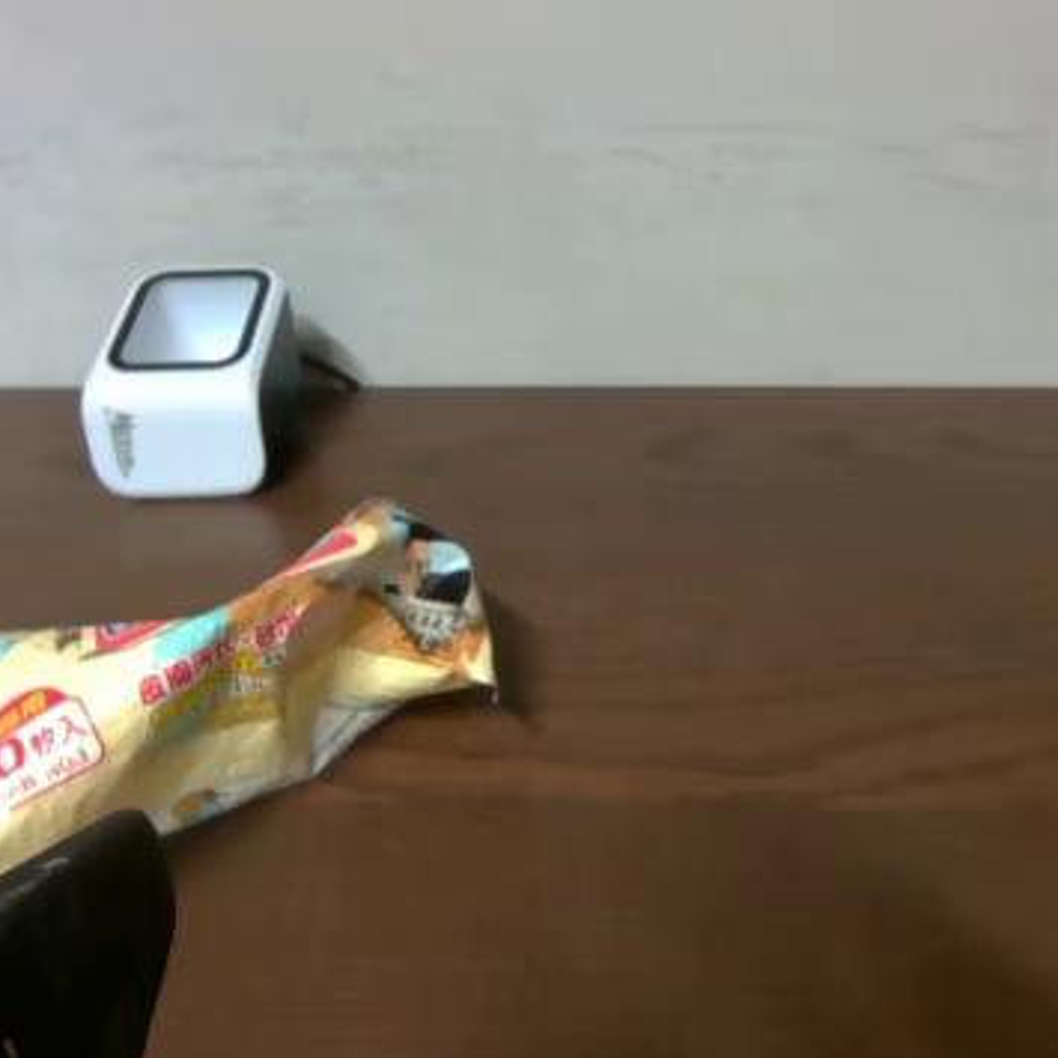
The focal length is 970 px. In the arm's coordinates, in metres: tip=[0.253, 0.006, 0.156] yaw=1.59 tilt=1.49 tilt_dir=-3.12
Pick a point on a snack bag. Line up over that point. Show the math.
Snack bag: pixel (52, 728)
Spot straight below the gripper: below the image
Gap right in the image: about -0.156 m
Gap up in the image: about 0.128 m
Image right, in the arm's axes = (cos(yaw), sin(yaw)) = (cos(1.59), sin(1.59)) = (-0.019, 1.000)
Image up, in the arm's axes = (-sin(yaw), cos(yaw)) = (-1.000, -0.019)
Move = gap right * image right + gap up * image up = -0.156 * (-0.019, 1.000) + 0.128 * (-1.000, -0.019) = (-0.125, -0.158) m
Target = tip + move = (0.253, 0.006) + (-0.125, -0.158) = (0.128, -0.152) m
Distance to move = sqrt((-0.125)^2 + (-0.158)^2) = 0.201 m
Lined up to begin with (within 0.02 m)? 0.201 >= 0.02, so no
